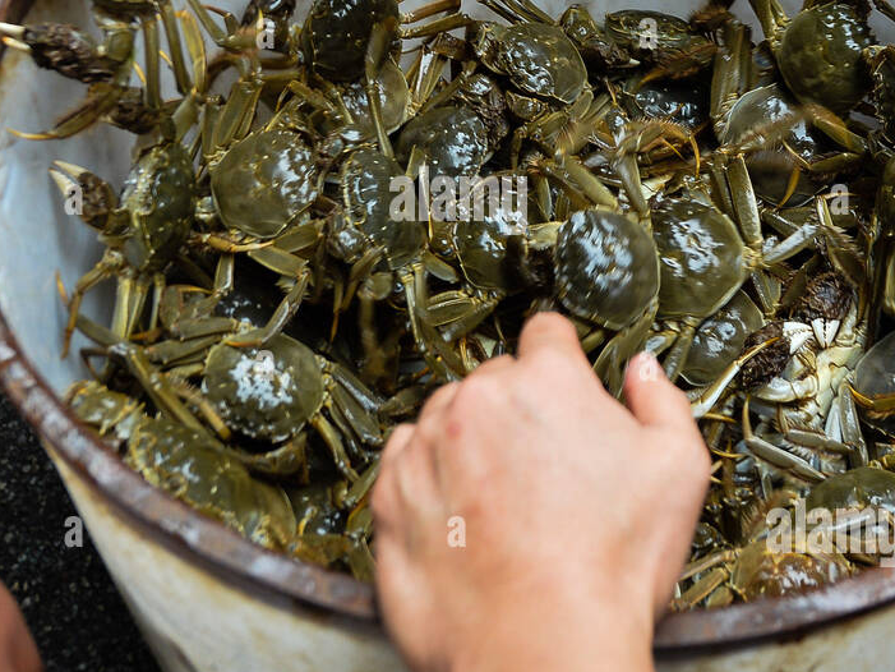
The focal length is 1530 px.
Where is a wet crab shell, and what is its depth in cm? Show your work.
Position in the image: (211, 482)
Endpoints: (135, 429), (296, 535)
Size in pixels = sqrt((296 - 135)^2 + (535 - 429)^2) = 193 px
True size ≈ 8.0 cm
Distance = focal length * true size / size in pixels = 1530 * 8.0 / 193 = 63.4 cm
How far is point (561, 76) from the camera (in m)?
0.757
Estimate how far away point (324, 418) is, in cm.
68.7
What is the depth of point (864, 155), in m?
0.757
